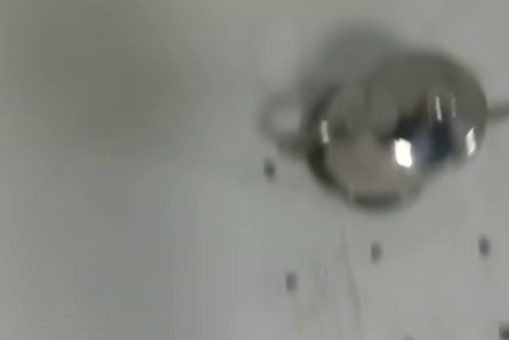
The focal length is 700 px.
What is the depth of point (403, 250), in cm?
46.8
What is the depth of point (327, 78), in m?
0.49
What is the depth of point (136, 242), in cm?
44.3
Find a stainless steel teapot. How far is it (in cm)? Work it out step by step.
Pixel: (372, 160)
Edge pixels: (378, 66), (445, 166)
Span in the image = √((445 - 378)² + (166 - 66)²) = 120 px
Physical span ≈ 6.9 cm
Distance from the camera = focal length × physical span / span in the image = 700 × 6.9 / 120 = 40.2 cm
